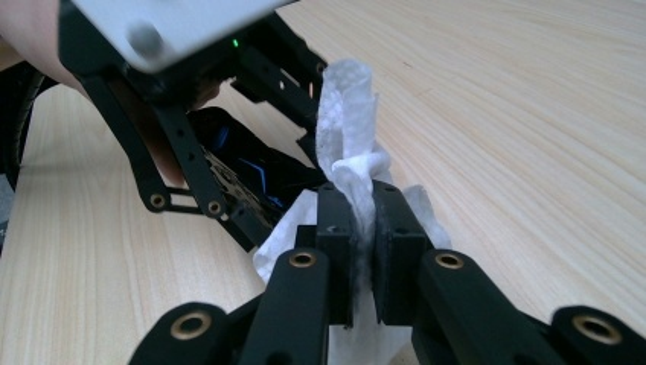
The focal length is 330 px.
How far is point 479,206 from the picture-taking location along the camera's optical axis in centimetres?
19.4

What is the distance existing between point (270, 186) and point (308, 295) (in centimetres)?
11.7

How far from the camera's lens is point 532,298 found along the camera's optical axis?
0.512 feet

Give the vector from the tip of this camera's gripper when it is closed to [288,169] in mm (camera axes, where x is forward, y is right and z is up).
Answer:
(64, -27, 13)

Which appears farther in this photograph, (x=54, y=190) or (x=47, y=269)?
(x=54, y=190)

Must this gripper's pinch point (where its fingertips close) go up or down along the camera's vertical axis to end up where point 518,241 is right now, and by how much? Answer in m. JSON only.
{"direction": "down", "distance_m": 0.025}

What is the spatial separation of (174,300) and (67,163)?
185mm

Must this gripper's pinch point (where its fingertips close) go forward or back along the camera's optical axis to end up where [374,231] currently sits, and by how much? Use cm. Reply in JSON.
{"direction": "back", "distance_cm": 2.3}

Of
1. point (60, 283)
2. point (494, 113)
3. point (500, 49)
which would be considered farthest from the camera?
point (500, 49)

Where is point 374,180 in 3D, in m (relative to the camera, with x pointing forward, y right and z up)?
(0.105, 0.016, 0.001)

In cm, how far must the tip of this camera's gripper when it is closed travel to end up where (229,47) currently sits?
7.9

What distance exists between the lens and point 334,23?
1.261 feet

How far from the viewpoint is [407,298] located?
2.97 inches

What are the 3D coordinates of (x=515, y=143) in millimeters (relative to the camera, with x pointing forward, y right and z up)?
(222, 130, 26)

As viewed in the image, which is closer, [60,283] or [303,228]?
[303,228]

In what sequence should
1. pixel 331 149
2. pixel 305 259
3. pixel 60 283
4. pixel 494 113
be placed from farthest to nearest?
pixel 494 113 → pixel 60 283 → pixel 331 149 → pixel 305 259

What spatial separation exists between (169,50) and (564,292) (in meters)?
0.189

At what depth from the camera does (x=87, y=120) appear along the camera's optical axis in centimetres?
32.0

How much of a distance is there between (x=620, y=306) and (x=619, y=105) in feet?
0.511

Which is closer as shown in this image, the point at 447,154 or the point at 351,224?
the point at 351,224

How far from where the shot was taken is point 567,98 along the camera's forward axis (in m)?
0.244

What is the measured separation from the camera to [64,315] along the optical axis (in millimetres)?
185

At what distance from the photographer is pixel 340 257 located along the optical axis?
0.245 ft

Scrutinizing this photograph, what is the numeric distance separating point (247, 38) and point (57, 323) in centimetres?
18.6

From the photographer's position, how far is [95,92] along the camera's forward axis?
0.380ft

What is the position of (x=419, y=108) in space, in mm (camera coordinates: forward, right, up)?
(260, 76, 58)

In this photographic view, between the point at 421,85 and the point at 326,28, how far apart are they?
0.159 metres
